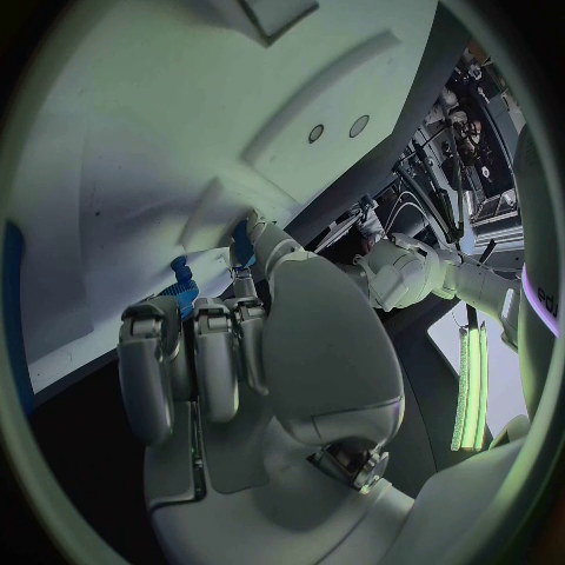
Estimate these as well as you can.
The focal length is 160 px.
I want to know how far the point at (241, 134) is from the camera.
(A) 10.2 cm
(B) 15.8 cm
(C) 6.5 cm
(D) 24.6 cm
C
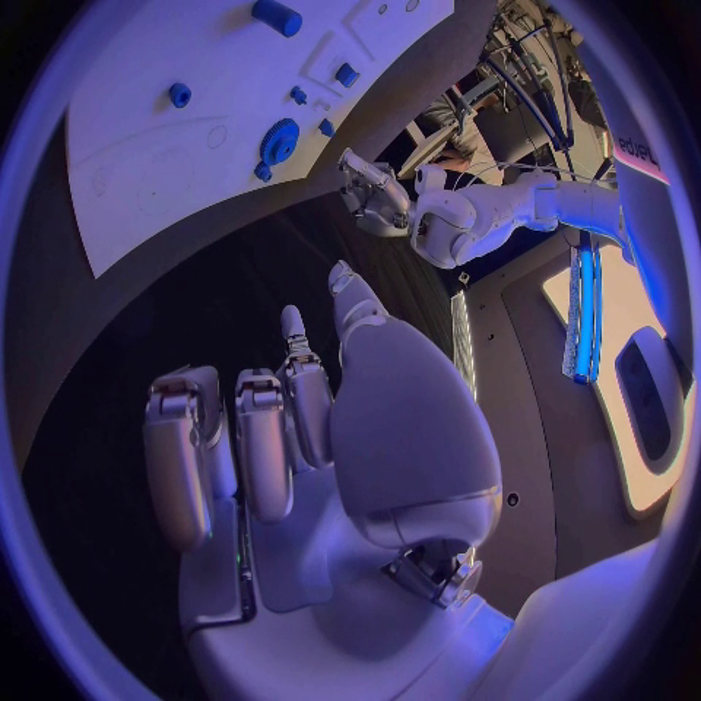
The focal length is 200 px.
I want to know how far the point at (503, 311) is from the camera.
(A) 177.2 cm
(B) 360.9 cm
(C) 87.0 cm
A
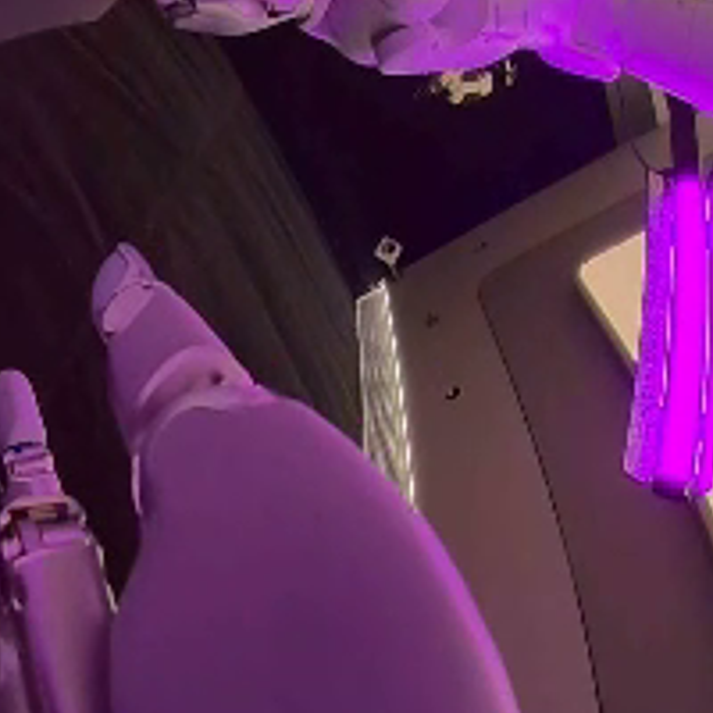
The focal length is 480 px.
I want to know how far the point at (418, 447) is from the camera.
(A) 129.3 cm
(B) 216.0 cm
(C) 361.0 cm
B
